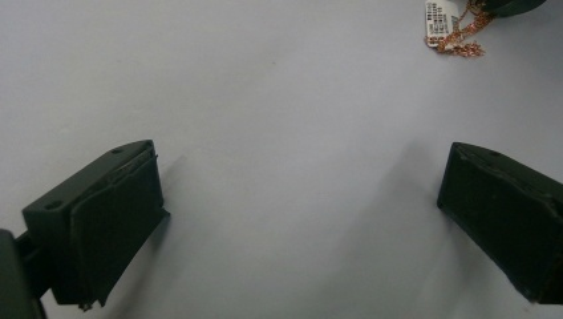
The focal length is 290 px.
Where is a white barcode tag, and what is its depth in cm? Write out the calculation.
Pixel: (440, 23)
Opposite edges: (426, 23), (454, 23)
Size in the image = 454 - 426 = 28 px
Actual size ~ 1.3 cm
Distance from the camera = focal length * actual size / size in the image = 290 * 1.3 / 28 = 13.5 cm
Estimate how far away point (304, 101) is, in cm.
11.2
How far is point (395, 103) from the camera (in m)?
0.113
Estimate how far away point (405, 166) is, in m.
0.103
